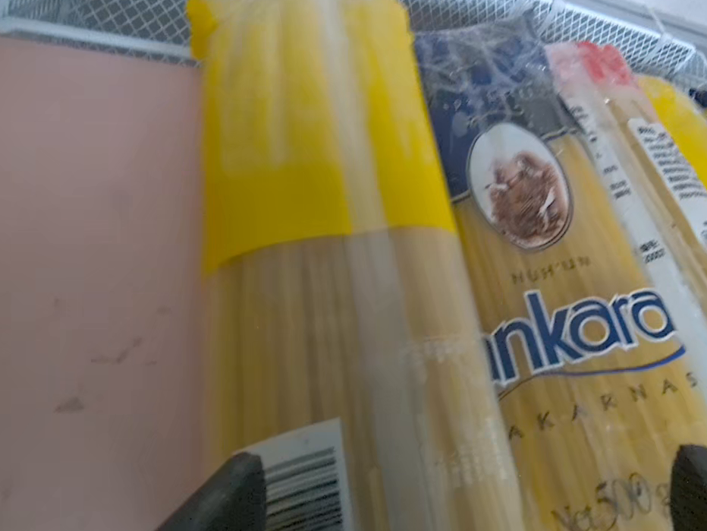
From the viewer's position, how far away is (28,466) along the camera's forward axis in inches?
5.76

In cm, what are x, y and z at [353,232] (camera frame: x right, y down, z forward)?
(0.2, -0.9, 15.0)

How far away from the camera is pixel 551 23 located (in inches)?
12.76

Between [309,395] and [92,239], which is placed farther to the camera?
[92,239]

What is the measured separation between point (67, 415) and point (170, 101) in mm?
106

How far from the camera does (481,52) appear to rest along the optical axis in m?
0.205

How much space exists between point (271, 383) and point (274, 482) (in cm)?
2.0

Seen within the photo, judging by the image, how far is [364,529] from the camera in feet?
0.392

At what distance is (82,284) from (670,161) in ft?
0.708

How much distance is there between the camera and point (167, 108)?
20.5 cm

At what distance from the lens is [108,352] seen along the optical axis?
0.161m

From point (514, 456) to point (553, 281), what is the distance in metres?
0.051

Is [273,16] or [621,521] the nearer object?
[621,521]

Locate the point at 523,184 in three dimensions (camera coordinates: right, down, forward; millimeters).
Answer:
(63, -27, 176)

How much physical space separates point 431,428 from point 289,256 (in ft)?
0.186

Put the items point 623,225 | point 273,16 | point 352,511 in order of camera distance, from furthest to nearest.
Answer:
point 273,16 → point 623,225 → point 352,511

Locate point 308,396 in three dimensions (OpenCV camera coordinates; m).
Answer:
(-0.009, 0.028, 0.132)

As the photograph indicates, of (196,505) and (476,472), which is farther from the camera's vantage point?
(476,472)

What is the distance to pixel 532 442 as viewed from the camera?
0.141 meters

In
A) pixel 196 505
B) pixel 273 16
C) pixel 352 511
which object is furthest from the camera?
pixel 273 16

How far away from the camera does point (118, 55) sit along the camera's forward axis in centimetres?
21.0

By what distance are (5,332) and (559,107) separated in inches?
7.57

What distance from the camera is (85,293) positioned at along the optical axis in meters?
0.168
